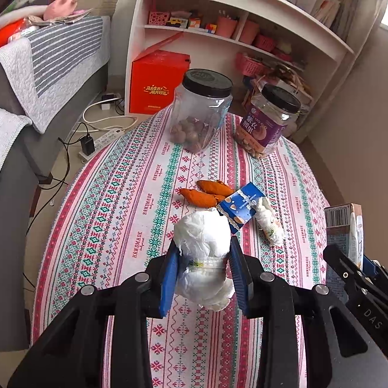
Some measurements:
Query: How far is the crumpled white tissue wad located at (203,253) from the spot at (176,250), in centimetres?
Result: 1.6 cm
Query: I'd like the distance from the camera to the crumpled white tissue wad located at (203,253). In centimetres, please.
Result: 9.4 cm
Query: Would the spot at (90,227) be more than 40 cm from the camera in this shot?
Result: no
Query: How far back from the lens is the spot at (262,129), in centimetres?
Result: 36.8 cm
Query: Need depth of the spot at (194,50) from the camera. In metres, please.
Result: 0.878 m
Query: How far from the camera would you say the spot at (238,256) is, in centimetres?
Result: 9.1 cm
